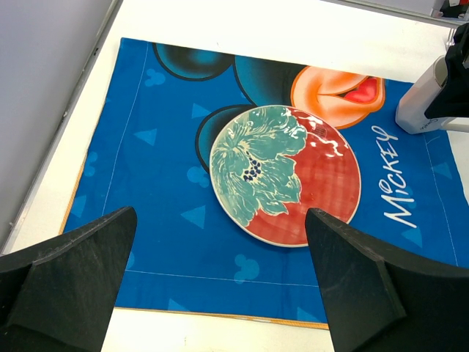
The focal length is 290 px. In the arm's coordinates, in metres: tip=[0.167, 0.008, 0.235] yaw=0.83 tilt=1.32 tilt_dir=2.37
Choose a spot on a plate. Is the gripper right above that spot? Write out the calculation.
Plate: pixel (281, 163)
Going straight down, the gripper lands at: (206, 270)
Gap right in the image ≈ 0.103 m
Gap up in the image ≈ 0.153 m
Image right, in the arm's axes = (cos(yaw), sin(yaw)) = (cos(0.83), sin(0.83)) = (0.675, 0.738)
Image up, in the arm's axes = (-sin(yaw), cos(yaw)) = (-0.738, 0.675)
Move = gap right × image right + gap up × image up = 0.103 × (0.675, 0.738) + 0.153 × (-0.738, 0.675) = (-0.043, 0.179) m
Goal = tip + move = (0.167, 0.008) + (-0.043, 0.179) = (0.124, 0.187) m
Length of the move = √((-0.043)² + 0.179²) = 0.184 m
Lined up (within 0.02 m)? 0.184 ≥ 0.02, so no
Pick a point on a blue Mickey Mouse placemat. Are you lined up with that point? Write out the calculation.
Blue Mickey Mouse placemat: pixel (173, 95)
Going straight down, the gripper lands at: (206, 270)
Gap right in the image ≈ -0.063 m
Gap up in the image ≈ 0.268 m
Image right, in the arm's axes = (cos(yaw), sin(yaw)) = (cos(0.83), sin(0.83)) = (0.675, 0.738)
Image up, in the arm's axes = (-sin(yaw), cos(yaw)) = (-0.738, 0.675)
Move = gap right × image right + gap up × image up = -0.063 × (0.675, 0.738) + 0.268 × (-0.738, 0.675) = (-0.240, 0.134) m
Goal = tip + move = (0.167, 0.008) + (-0.240, 0.134) = (-0.073, 0.142) m
Length of the move = √((-0.240)² + 0.134²) = 0.275 m
Lined up (within 0.02 m)? 0.275 ≥ 0.02, so no
